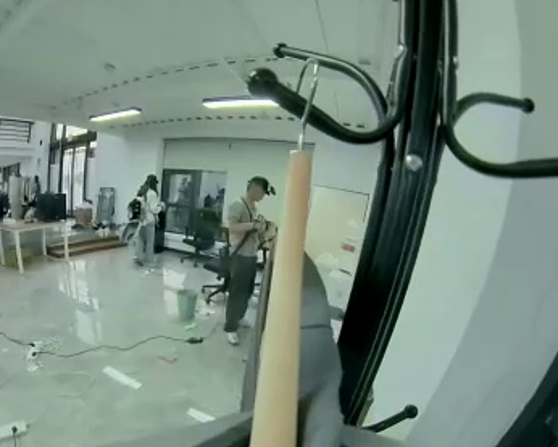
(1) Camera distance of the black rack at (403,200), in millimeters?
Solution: Somewhere near 193 millimeters.
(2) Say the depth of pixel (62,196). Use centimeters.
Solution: Somewhere near 347.3 centimeters.
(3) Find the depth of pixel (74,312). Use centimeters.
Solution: It's about 200.9 centimeters away.
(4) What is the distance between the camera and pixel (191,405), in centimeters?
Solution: It's about 120.6 centimeters away.
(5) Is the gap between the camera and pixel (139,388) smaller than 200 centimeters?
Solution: Yes
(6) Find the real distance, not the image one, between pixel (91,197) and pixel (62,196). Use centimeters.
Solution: They're about 201.1 centimeters apart.
